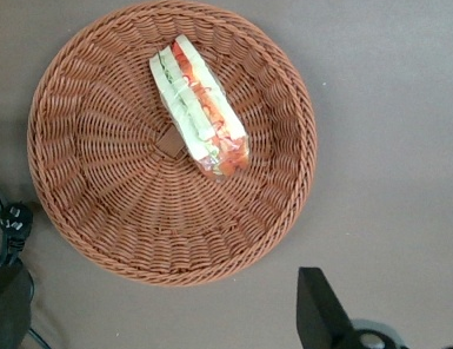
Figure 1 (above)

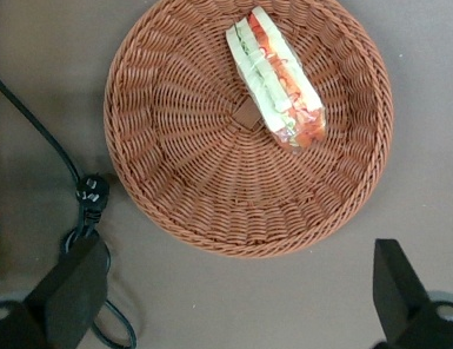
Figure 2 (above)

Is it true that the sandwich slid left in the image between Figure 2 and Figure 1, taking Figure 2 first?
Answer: yes
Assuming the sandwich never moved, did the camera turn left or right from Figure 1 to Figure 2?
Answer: left
